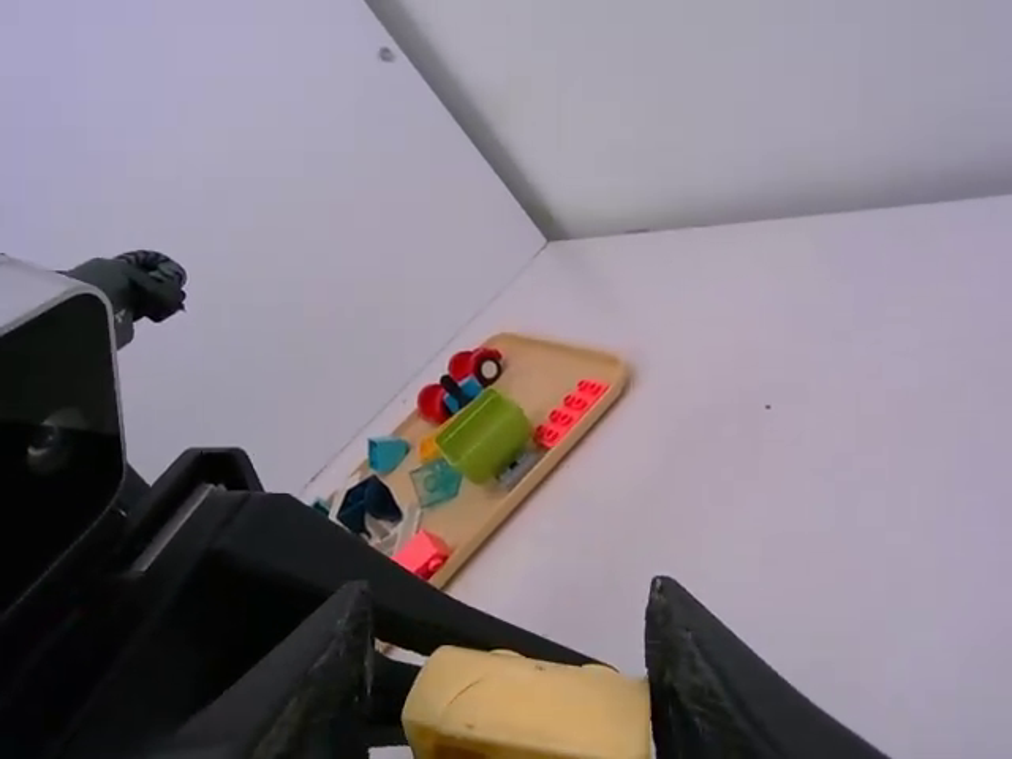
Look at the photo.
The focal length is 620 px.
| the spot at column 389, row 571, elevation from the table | 17.8 centimeters |
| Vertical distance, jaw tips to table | 17.3 centimeters |
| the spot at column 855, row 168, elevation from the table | 1.8 centimeters |
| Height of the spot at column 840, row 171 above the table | 1.7 centimeters |
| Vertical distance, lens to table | 23.5 centimeters |
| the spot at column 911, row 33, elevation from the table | 9.6 centimeters |
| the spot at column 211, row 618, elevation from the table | 19.6 centimeters |
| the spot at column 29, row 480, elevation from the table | 23.2 centimeters |
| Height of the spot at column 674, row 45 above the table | 15.1 centimeters |
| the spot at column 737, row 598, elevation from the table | 0.0 centimeters |
